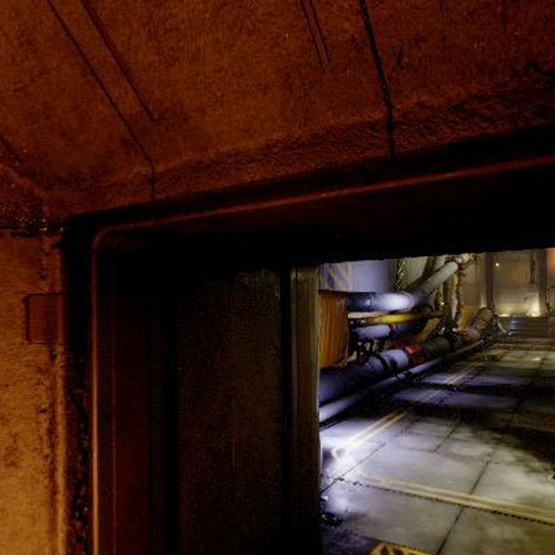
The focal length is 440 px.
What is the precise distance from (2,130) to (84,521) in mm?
1575

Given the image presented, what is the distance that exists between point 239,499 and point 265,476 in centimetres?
26

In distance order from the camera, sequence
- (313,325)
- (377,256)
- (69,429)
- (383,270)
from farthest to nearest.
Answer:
1. (383,270)
2. (313,325)
3. (377,256)
4. (69,429)

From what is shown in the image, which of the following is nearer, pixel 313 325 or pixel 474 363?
pixel 313 325

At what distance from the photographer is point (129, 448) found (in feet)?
6.57

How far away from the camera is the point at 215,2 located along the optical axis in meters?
1.10

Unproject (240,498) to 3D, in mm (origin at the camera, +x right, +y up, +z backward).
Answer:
(-210, -1341, -2638)

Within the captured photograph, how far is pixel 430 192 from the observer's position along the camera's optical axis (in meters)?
1.22

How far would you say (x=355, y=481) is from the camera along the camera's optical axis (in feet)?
16.7

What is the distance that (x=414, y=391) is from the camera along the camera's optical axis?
1024cm

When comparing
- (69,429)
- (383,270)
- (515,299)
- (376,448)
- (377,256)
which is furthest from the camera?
(515,299)

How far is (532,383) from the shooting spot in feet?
35.1

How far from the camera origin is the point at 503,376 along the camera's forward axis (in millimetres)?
11856

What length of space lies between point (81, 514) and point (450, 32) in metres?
2.12

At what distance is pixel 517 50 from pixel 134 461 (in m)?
2.06

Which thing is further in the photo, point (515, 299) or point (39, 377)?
point (515, 299)

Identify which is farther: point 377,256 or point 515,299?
point 515,299

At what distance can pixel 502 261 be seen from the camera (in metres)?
29.6

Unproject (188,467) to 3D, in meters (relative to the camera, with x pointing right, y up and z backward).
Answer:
(-0.45, -1.01, -2.33)

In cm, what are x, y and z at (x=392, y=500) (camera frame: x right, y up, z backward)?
(126, -242, -453)

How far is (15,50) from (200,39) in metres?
0.69

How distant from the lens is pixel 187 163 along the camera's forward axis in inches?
57.6

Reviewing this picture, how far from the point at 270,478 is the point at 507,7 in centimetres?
282
